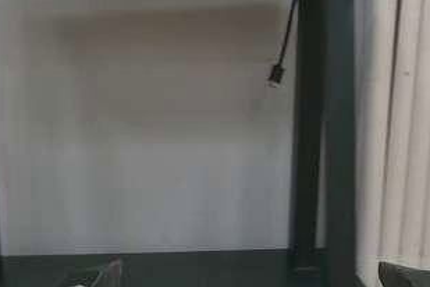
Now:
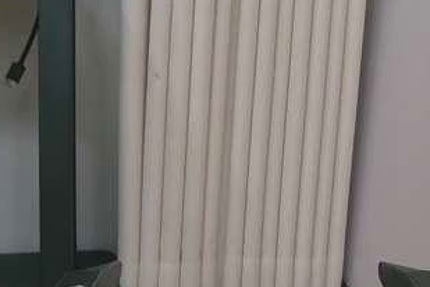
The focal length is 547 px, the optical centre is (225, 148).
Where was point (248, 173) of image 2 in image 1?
out of view
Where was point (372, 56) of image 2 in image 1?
out of view
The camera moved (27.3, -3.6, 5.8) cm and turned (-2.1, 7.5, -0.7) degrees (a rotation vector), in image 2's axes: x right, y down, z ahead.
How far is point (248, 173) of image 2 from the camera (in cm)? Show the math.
Match in image 1: out of view, so can't triangulate
Estimated depth ≈ 88.4 cm
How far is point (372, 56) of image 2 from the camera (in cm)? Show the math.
Match in image 1: out of view, so can't triangulate
Estimated depth ≈ 89.2 cm
